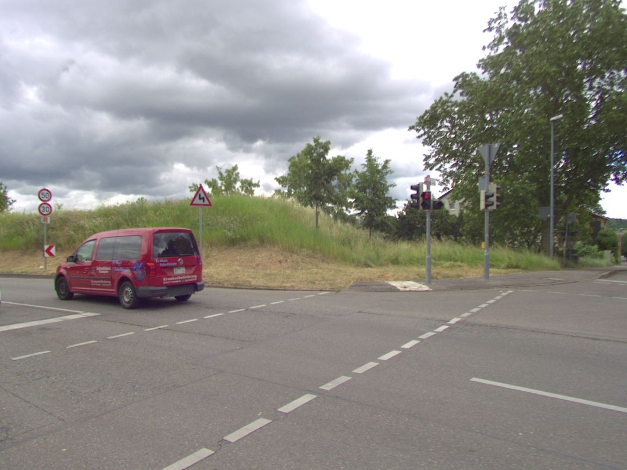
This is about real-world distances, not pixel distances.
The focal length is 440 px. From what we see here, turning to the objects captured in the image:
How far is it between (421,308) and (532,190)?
2099 centimetres

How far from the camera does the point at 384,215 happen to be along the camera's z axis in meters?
25.4

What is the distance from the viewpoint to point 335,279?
14.3m

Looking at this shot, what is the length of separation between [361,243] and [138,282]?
14.1 meters

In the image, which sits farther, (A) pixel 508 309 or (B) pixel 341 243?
(B) pixel 341 243

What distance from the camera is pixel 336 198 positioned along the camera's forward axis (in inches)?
809

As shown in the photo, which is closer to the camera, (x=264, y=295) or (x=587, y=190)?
(x=264, y=295)

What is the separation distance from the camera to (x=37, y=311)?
9386 millimetres

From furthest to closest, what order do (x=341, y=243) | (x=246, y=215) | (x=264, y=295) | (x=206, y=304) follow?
1. (x=341, y=243)
2. (x=246, y=215)
3. (x=264, y=295)
4. (x=206, y=304)

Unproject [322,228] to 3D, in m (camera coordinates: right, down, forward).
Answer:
(0.38, -0.29, 20.41)

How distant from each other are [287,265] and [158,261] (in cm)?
846

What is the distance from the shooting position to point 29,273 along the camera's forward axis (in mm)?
17879

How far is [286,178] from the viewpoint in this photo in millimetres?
40946

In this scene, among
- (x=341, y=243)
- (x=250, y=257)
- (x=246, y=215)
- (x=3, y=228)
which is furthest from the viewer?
(x=3, y=228)

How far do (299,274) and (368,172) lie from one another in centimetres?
1194

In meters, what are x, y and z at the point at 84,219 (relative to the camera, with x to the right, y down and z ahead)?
(-12.78, -0.84, 23.82)

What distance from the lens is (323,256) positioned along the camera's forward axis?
62.0ft

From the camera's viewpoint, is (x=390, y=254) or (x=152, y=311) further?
(x=390, y=254)

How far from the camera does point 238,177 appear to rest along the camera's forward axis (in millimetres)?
43793

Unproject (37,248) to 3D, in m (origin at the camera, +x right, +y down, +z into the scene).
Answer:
(-14.79, 0.67, 22.64)

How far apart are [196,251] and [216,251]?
45cm

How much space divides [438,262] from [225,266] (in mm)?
11342

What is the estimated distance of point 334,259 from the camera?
62.3 feet
